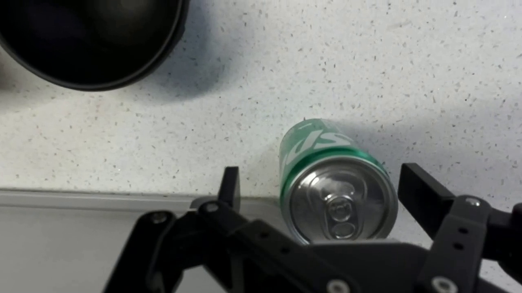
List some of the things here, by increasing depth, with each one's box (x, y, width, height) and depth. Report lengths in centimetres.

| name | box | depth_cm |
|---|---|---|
| green soda can | [279, 119, 119, 125] | 14.0 |
| black bowl | [0, 0, 188, 91] | 20.0 |
| gray metal tray | [0, 190, 288, 103] | 26.5 |

